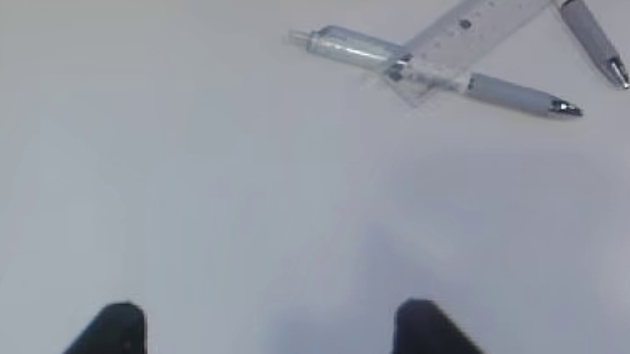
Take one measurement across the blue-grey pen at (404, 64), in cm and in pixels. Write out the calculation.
Real size ≈ 14.0 cm
Endpoints: (296, 30), (563, 115)
Size in pixels = √((563 − 296)² + (115 − 30)²) = 280 px
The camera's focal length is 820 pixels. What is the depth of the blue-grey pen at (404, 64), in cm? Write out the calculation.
Depth = focal length × real size ÷ size in pixels = 820 × 14.0 ÷ 280 = 41.0 cm
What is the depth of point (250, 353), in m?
0.352
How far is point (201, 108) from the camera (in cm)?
41.3
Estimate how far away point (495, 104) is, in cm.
41.2
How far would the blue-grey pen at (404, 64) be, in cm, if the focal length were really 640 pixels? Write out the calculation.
Depth = focal length × real size ÷ size in pixels = 640 × 14.0 ÷ 280 = 32.0 cm
